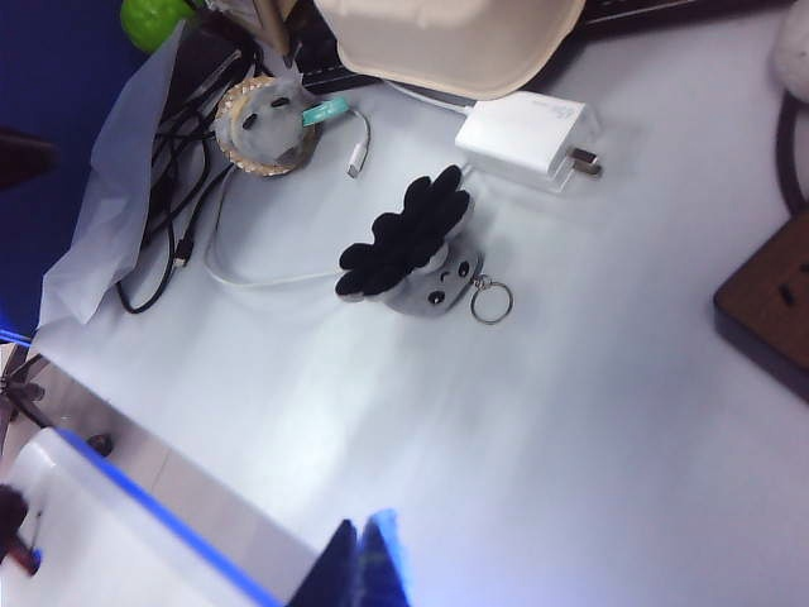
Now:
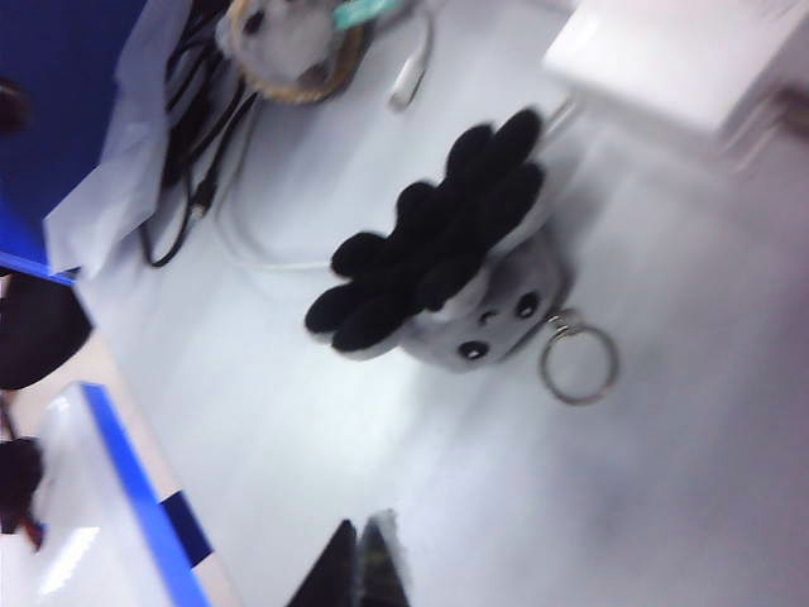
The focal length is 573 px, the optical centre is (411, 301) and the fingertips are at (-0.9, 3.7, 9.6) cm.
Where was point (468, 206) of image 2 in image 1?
[427, 215]
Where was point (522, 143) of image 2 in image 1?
[452, 182]
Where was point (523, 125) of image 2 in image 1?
[452, 173]
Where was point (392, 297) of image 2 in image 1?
[393, 266]
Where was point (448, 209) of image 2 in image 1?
[413, 220]
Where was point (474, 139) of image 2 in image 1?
[420, 184]
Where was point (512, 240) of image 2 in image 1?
[455, 231]
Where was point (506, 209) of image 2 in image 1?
[453, 212]
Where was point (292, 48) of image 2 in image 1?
[275, 138]
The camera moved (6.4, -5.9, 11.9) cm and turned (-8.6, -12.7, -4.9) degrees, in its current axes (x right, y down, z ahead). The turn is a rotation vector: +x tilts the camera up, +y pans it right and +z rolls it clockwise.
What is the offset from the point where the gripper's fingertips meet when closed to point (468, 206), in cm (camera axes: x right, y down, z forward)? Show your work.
In image 1: (427, 215)
Lens distortion: small
Corrected for the turn = (427, 215) rotated by (8.6, 12.7, 4.9) degrees = (572, 127)
Parallax in x = 572 - 468 = 104 px
Pixels from centre = 572 - 411 = 161 px
Depth = (focal length * move right - pixels from centre * move ahead) / parallax = (573 * 6.4 - 161 * 11.9) / 104 = (3667.2 - 1915.9) / 104 = 1751.3 / 104 = 16.8 cm
Right of the camera = (x - centre x) * depth / focal length = (468 - 411) * 16.8 / 573 = 1.7 cm
Down from the camera = (y - centre y) * depth / focal length = (206 - 301) * 16.8 / 573 = -2.8 cm
From the fingertips = (right, down, depth) - fingertips = (1.7, -2.8, 16.8) - (-0.9, 3.7, 9.6) = (2.6, -6.5, 7.2) cm
Would the fingertips close on that exact spot? no
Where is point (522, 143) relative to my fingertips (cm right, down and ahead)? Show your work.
In image 1: (452, 182)
Lens distortion: small
Corrected for the turn = (452, 182) rotated by (8.6, 12.7, 4.9) degrees = (604, 91)
Parallax in x = 604 - 522 = 82 px
Pixels from centre = 604 - 411 = 193 px
Depth = (focal length * move right - pixels from centre * move ahead) / parallax = (573 * 6.4 - 193 * 11.9) / 82 = (3667.2 - 2296.7) / 82 = 1370.5 / 82 = 16.7 cm
Right of the camera = (x - centre x) * depth / focal length = (522 - 411) * 16.7 / 573 = 3.2 cm
Down from the camera = (y - centre y) * depth / focal length = (143 - 301) * 16.7 / 573 = -4.6 cm
From the fingertips = (right, down, depth) - fingertips = (3.2, -4.6, 16.7) - (-0.9, 3.7, 9.6) = (4.1, -8.3, 7.1) cm
Would the fingertips close on that exact spot? no
